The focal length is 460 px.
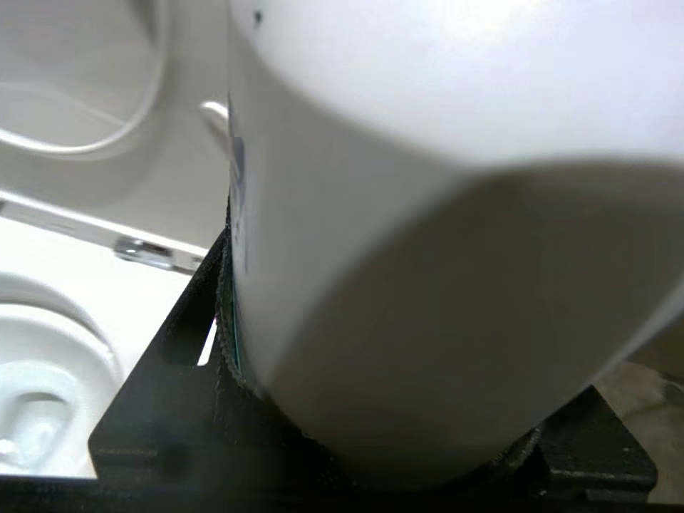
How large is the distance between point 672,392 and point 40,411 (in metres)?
1.208

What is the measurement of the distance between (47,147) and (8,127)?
3.4 centimetres

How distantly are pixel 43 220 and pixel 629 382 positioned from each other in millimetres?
1144

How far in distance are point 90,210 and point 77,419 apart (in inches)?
10.89

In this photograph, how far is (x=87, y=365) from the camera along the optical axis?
0.474m

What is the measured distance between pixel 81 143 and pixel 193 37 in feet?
0.492

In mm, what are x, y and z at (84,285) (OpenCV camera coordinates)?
(-245, 27, 414)

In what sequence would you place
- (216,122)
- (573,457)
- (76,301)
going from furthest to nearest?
(76,301), (216,122), (573,457)

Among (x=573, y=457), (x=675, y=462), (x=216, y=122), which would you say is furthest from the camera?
(x=675, y=462)

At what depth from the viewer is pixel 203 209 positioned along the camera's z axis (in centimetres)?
37.5

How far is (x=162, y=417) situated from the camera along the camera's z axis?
68 millimetres

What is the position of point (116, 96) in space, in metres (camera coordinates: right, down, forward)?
(-0.165, -0.117, 0.320)

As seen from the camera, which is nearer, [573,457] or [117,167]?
[573,457]

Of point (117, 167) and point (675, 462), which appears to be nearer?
point (117, 167)

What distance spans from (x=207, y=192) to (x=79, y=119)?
111mm

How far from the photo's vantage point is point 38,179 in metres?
0.370

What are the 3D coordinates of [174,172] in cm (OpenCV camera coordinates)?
(-13.2, -6.6, 34.8)

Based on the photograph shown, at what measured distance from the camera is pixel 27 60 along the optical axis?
0.306 m

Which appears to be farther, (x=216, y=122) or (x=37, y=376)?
(x=37, y=376)

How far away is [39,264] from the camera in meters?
0.411

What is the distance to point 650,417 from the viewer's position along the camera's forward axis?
989 millimetres

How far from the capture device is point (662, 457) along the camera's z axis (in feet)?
3.079

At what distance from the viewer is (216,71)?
0.281 meters
